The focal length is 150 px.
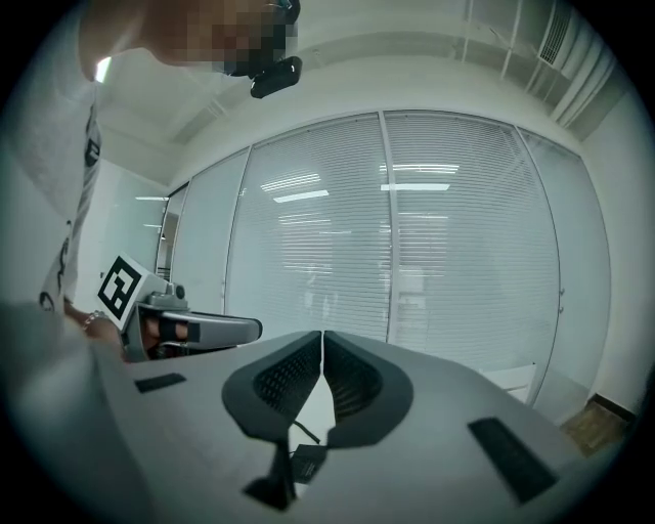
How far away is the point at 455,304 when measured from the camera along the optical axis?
565mm

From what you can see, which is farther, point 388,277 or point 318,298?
point 318,298

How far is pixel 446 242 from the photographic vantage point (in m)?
0.62

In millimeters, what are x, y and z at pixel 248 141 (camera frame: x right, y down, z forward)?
(-760, -1123, 1172)

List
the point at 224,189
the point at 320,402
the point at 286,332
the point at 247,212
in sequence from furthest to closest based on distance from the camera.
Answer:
the point at 224,189, the point at 247,212, the point at 286,332, the point at 320,402

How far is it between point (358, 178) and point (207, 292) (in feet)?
4.53

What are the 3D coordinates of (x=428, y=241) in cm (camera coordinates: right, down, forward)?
(47.0, -8.5, 64.7)

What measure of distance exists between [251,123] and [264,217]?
4.152 feet

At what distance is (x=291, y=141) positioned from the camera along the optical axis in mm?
1006

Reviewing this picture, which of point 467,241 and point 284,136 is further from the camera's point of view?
point 284,136

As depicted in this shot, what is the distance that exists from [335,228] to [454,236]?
59.6 cm

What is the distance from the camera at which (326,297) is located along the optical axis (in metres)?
0.77

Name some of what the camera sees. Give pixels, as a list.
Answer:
- telephone (305, 464)

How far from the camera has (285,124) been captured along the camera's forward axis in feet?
3.41

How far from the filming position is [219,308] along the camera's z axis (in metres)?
0.98

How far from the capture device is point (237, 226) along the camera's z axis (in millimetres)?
1034

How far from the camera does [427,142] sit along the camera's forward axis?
0.69 metres

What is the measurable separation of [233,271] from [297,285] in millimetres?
521
